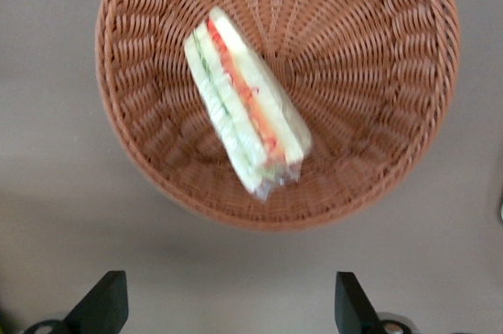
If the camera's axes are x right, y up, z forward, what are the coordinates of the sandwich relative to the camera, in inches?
[-0.4, 1.4, 10.1]
